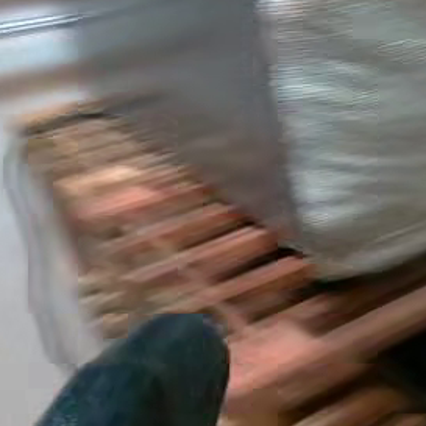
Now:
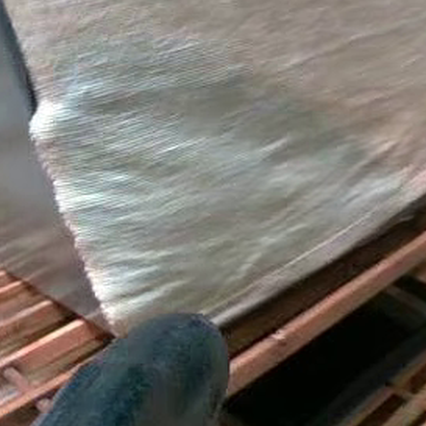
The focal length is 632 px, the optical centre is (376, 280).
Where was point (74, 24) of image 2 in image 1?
out of view
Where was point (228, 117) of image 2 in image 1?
out of view
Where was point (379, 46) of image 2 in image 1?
out of view
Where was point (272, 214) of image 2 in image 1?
out of view
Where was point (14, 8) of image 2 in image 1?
out of view
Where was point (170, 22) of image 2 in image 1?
out of view
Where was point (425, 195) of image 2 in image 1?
out of view
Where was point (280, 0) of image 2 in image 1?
out of view
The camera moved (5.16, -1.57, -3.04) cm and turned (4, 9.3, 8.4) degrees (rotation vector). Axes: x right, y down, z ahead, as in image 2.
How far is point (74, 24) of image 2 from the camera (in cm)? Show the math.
In image 1: out of view, so can't triangulate
Estimated depth: about 25.4 cm
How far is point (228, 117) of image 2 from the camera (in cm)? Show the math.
In image 1: out of view, so can't triangulate
Estimated depth: about 31.2 cm
